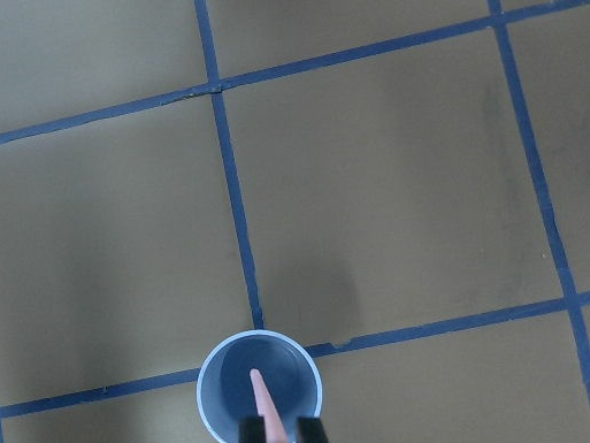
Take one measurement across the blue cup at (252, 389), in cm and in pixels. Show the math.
Physical size ≈ 8.0 cm
Edges: (196, 395), (321, 383)
Size in the image = √((321 - 196)² + (395 - 383)²) = 126 px
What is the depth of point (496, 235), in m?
0.429
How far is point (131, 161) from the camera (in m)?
0.466
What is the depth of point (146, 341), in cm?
45.2
